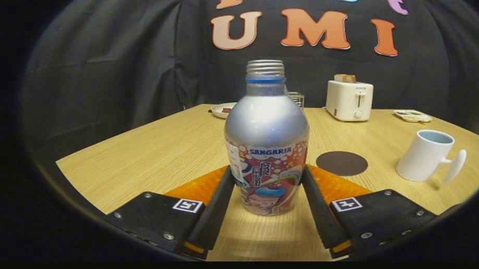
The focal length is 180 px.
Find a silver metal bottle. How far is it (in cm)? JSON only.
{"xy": [266, 129], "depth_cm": 10.2}
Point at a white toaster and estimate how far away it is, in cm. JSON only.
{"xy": [350, 94], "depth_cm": 45.1}
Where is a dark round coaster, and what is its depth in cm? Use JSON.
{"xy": [345, 163], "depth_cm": 23.6}
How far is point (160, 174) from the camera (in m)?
0.207
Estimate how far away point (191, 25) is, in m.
0.830
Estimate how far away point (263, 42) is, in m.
0.767
